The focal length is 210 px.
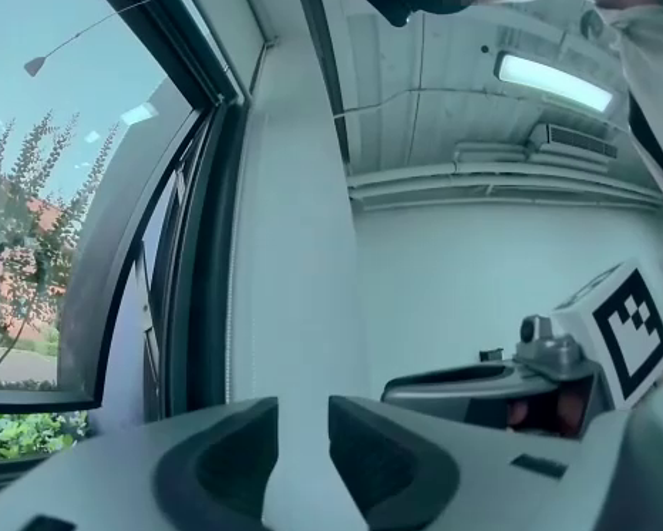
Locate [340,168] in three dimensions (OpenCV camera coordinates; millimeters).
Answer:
(20, -184, 398)

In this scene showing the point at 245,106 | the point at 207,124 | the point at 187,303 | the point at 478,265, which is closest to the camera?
the point at 187,303

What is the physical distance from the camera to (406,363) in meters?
1.67

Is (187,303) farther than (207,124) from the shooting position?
No

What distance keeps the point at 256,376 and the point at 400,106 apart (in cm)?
195.8

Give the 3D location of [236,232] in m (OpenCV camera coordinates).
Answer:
(-0.178, -0.066, 0.385)

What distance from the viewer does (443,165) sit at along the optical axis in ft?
5.59

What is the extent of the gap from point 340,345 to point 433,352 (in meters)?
1.76

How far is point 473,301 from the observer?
1.80 metres

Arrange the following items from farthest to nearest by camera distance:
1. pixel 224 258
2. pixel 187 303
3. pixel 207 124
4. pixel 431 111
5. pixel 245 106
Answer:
pixel 431 111 → pixel 245 106 → pixel 207 124 → pixel 224 258 → pixel 187 303

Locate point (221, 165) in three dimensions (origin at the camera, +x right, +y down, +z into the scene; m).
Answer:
(-0.229, -0.221, 0.410)

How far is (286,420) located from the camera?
25.5cm

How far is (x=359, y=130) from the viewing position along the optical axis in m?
1.44

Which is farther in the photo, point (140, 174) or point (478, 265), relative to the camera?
point (478, 265)

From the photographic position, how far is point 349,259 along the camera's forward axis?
12.98 inches

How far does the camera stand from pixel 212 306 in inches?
11.77

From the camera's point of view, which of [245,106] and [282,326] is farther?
[245,106]

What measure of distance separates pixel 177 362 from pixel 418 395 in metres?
0.30

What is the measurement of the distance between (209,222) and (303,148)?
0.821 ft

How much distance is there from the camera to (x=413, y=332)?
1.77 m

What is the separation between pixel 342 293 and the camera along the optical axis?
0.31 m

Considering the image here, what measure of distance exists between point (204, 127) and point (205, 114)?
0.06 metres

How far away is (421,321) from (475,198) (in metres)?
1.38
